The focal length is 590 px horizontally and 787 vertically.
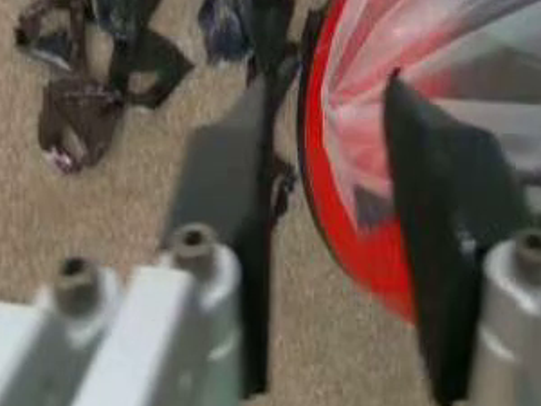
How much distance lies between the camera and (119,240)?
18.99 inches

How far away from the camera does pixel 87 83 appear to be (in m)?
0.499

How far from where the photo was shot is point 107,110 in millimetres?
498

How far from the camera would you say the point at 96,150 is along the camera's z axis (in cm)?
49.1

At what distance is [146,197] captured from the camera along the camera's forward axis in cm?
49.3

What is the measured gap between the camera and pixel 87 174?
0.487 metres

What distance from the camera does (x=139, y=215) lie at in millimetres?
489

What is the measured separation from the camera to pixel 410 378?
0.507m

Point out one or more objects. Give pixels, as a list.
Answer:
- trash bin (347, 210)
